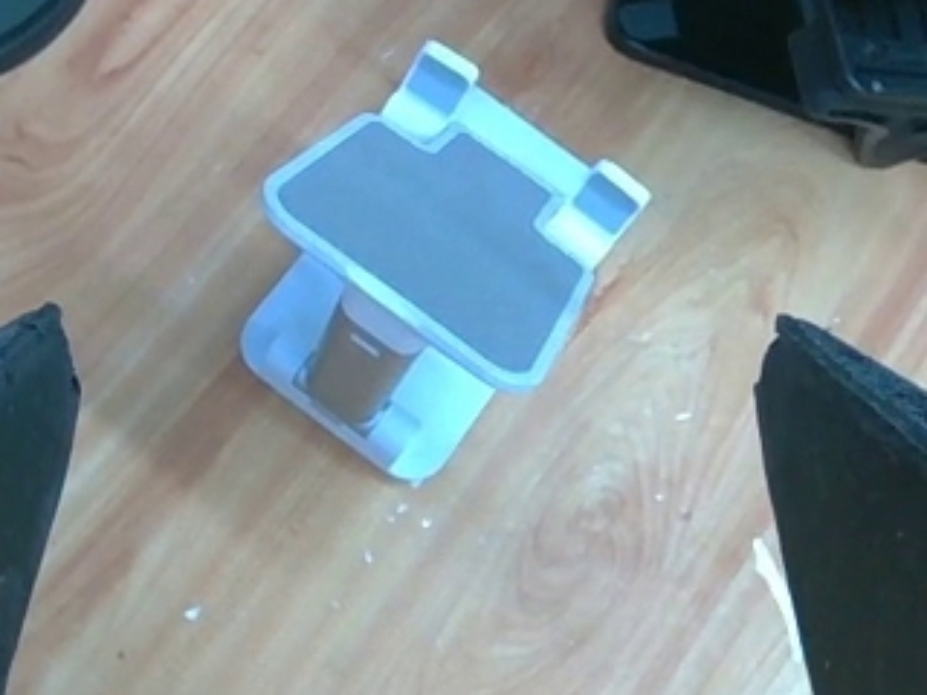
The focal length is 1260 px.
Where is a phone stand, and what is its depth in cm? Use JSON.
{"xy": [453, 224], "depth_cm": 26.9}
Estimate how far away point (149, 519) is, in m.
0.33
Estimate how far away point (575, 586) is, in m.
0.34
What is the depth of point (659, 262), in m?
0.38
